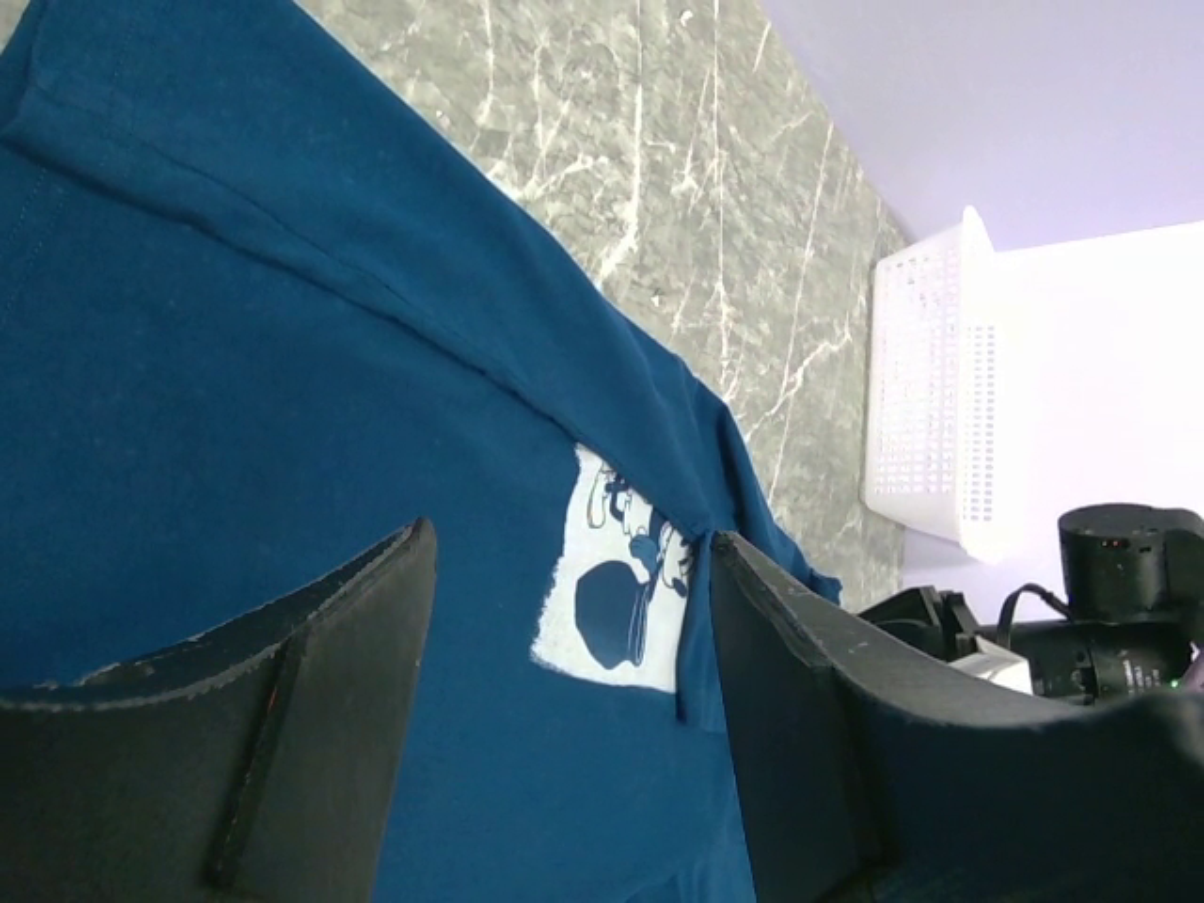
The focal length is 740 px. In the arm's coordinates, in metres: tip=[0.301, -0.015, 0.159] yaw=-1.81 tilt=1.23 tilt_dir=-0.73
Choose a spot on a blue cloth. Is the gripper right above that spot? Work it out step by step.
Blue cloth: at (290, 339)
Where the gripper would land: (224, 533)
Error right in the image ≈ 0.019 m
Error up in the image ≈ 0.067 m
Image right, in the arm's axes = (cos(yaw), sin(yaw)) = (cos(-1.81), sin(-1.81)) = (-0.237, -0.972)
Image up, in the arm's axes = (-sin(yaw), cos(yaw)) = (0.972, -0.237)
Move = error right × image right + error up × image up = 0.019 × (-0.237, -0.972) + 0.067 × (0.972, -0.237) = (0.061, -0.034) m
Target = tip + move = (0.301, -0.015) + (0.061, -0.034) = (0.362, -0.049) m
Distance to move = √(0.061² + (-0.034)²) = 0.070 m
Lined up (within 0.02 m)? 0.070 ≥ 0.02, so no
